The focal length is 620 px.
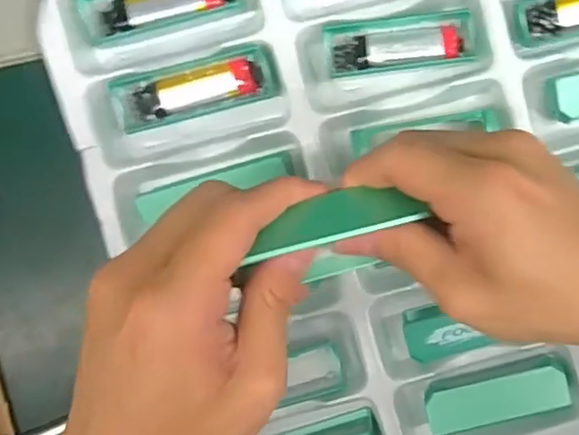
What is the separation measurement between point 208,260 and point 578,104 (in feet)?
0.702

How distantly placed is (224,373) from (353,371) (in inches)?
5.86

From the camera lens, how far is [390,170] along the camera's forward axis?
23.0 cm

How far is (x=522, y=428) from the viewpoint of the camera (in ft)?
1.081

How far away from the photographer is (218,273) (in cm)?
22.2

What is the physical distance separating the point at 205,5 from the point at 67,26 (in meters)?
0.070

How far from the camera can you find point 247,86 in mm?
347

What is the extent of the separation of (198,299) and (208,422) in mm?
44

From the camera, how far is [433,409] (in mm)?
331

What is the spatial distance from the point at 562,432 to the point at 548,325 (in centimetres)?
14.8

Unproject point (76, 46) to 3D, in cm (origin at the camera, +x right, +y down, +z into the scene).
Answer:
(-10.6, -8.9, 36.3)

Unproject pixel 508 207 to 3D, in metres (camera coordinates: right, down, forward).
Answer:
(0.076, -0.004, 0.203)

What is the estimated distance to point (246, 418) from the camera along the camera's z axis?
0.757 feet

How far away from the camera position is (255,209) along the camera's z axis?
0.235 metres

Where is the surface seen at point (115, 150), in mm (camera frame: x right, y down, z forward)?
(-88, -35, 366)

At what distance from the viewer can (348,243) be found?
0.244m

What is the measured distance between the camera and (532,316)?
0.695 feet

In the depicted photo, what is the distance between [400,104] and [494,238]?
0.484 feet
